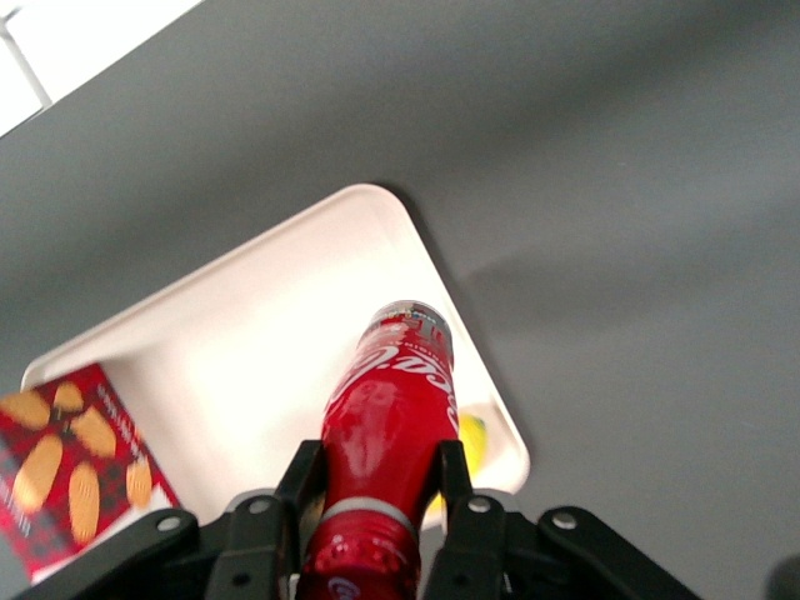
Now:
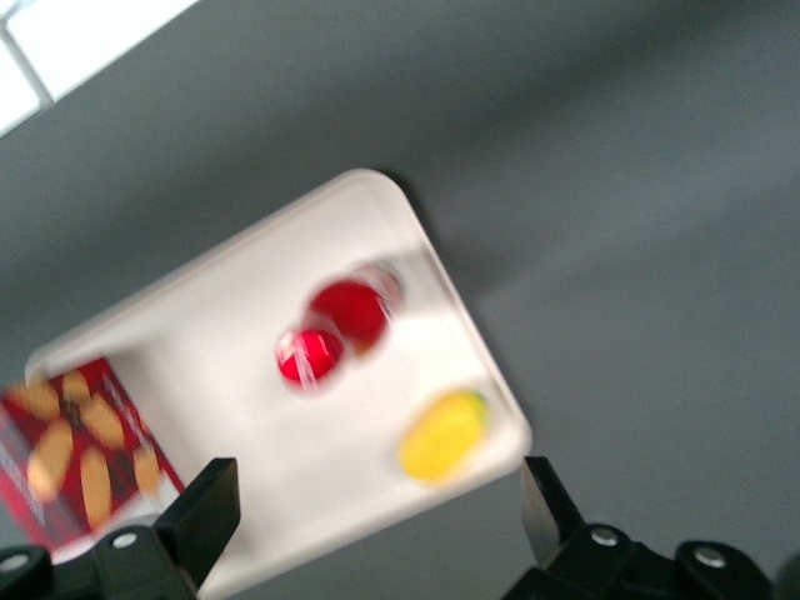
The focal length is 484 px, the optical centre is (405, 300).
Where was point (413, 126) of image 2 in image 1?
[417, 138]
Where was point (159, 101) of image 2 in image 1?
[156, 107]
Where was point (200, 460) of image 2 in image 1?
[193, 472]
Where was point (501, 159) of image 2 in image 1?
[510, 175]
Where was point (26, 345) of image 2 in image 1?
[23, 350]
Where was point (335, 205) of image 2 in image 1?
[335, 218]
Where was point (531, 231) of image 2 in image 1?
[539, 251]
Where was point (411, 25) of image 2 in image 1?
[418, 32]
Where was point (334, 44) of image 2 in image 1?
[337, 50]
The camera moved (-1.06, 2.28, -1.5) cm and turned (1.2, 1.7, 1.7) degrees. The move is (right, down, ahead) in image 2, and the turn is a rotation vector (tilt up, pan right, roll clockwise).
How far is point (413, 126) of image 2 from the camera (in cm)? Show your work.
Match in image 1: (417, 138)
Lens distortion: small
With the camera's turn undone = (417, 138) rotated by (-1.2, -1.7, -1.7) degrees = (398, 149)
Parallax in y = 149 − 126 = 23 px
Pixels from centre = 149 − 300 = -151 px
Depth = (focal length × move down − pixels from centre × move ahead) ÷ parallax = (484 × 2.28 − (-151) × (-1.5)) ÷ 23 = (1103.52 − 226.5) ÷ 23 = 877.02 ÷ 23 = 38.1 cm
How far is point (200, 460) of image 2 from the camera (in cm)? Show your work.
Match in image 1: (193, 472)
Lens distortion: small
With the camera's turn undone = (193, 472) rotated by (-1.2, -1.7, -1.7) degrees = (179, 493)
Parallax in y = 493 − 460 = 33 px
Pixels from centre = 493 − 300 = 193 px
Depth = (focal length × move down − pixels from centre × move ahead) ÷ parallax = (484 × 2.28 − 193 × (-1.5)) ÷ 33 = (1103.52 − (-289.5)) ÷ 33 = 1393.02 ÷ 33 = 42.2 cm
